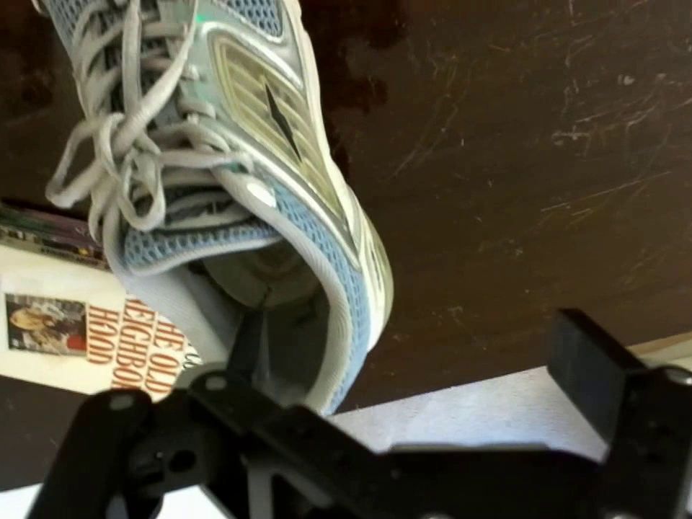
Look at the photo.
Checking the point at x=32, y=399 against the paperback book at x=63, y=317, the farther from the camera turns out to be the point at x=32, y=399.
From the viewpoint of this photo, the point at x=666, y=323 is 48 centimeters away.
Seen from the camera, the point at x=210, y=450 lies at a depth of 11 centimeters.
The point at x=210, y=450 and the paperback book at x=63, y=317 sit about 32 centimeters from each other.
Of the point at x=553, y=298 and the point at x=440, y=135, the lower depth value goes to the point at x=440, y=135.
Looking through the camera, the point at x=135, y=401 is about 10 centimeters away.
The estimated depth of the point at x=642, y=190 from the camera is 42 centimeters.
